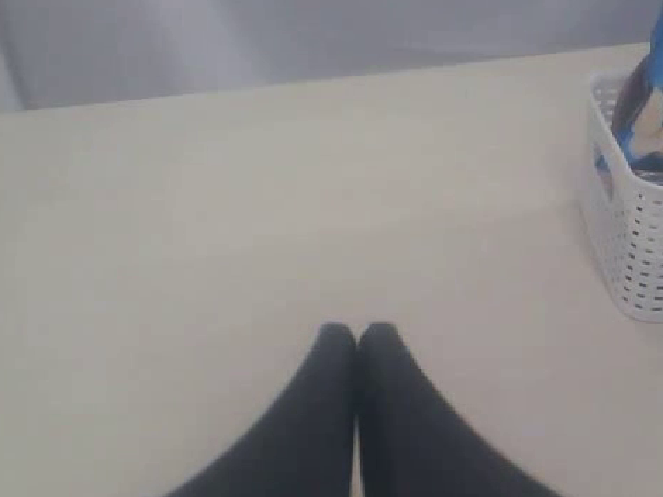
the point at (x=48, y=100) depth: 69.8 cm
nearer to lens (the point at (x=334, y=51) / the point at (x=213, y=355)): the point at (x=213, y=355)
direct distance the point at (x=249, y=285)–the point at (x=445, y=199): 16.3 cm
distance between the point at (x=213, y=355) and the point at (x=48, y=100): 41.9 cm
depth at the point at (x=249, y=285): 45.1 cm
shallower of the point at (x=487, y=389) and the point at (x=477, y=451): the point at (x=477, y=451)
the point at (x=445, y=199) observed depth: 51.4 cm
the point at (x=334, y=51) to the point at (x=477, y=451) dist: 65.7 cm
